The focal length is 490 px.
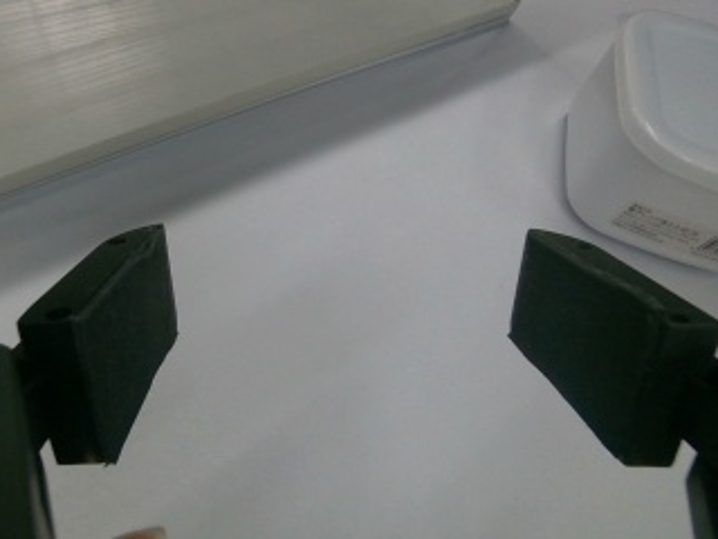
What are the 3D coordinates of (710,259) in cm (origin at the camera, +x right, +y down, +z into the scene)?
(18.2, -0.5, 27.1)

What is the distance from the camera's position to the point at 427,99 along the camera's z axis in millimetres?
303

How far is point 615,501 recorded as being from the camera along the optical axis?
0.201 m

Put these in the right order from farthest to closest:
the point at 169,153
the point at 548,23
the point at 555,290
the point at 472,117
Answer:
the point at 548,23
the point at 472,117
the point at 169,153
the point at 555,290

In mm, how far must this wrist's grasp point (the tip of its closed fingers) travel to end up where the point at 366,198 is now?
149

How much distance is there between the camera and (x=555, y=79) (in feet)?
1.132

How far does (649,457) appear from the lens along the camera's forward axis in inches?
3.34

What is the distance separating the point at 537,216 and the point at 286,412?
173 millimetres

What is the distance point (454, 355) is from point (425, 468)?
0.165 feet

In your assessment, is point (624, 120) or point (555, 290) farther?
point (624, 120)

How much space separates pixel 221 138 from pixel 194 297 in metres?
0.095

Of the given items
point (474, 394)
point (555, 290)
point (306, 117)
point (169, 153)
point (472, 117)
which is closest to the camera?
point (555, 290)

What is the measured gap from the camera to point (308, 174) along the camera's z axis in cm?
25.2

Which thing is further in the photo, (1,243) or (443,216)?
(443,216)

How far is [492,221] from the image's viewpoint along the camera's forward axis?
26.4cm

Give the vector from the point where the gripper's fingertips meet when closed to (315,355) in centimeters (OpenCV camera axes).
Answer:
(-1.3, 4.0, 9.4)

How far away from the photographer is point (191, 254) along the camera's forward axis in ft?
0.695

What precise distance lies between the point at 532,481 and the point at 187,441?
134mm

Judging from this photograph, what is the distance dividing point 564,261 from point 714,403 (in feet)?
0.106

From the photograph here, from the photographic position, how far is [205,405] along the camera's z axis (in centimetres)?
18.0

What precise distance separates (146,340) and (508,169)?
0.244 meters

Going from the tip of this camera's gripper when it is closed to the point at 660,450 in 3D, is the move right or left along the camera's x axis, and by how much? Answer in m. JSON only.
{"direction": "right", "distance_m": 0.055}

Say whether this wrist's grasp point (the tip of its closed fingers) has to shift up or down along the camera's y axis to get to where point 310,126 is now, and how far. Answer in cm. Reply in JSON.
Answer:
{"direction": "up", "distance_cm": 7.5}

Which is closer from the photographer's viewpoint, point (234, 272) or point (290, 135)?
point (234, 272)

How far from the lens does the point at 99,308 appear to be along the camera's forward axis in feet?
0.236

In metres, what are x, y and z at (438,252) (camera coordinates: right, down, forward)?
(0.039, -0.008, 0.246)

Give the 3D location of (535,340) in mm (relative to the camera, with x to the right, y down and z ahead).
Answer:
(37, 15, 106)
